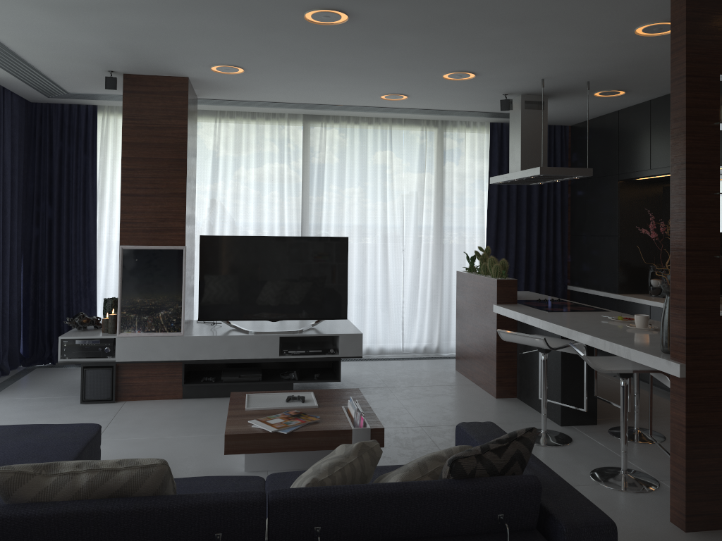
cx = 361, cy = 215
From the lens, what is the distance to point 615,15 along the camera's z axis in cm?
344

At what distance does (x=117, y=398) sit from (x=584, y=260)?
473cm

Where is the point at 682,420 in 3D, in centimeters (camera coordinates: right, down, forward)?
(147, 94, 286)

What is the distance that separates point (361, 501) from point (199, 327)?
148 inches

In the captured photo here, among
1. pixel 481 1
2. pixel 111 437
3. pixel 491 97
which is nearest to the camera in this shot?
pixel 481 1

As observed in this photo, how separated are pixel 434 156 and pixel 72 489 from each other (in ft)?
18.3

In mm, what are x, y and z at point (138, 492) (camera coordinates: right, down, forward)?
(-616, 770, 1725)

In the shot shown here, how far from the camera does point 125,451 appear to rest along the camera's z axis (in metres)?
3.75

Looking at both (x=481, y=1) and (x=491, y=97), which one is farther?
(x=491, y=97)

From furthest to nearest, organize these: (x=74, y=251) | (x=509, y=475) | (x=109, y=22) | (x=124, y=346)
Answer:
(x=74, y=251)
(x=124, y=346)
(x=109, y=22)
(x=509, y=475)

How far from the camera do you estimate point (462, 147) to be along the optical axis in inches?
269

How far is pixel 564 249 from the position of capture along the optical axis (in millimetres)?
7016

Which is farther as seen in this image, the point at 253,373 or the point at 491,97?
the point at 491,97

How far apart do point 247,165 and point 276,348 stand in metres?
2.25

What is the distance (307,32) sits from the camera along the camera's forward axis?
3802mm

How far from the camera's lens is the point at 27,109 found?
19.9ft

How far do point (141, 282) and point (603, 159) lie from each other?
179 inches

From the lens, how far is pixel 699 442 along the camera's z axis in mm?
2841

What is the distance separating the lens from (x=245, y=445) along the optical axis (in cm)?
307

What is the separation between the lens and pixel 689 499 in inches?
111

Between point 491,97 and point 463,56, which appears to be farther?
point 491,97

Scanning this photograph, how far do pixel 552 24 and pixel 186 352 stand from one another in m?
3.52

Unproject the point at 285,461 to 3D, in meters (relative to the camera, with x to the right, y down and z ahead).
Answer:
(-0.42, 1.38, 3.49)
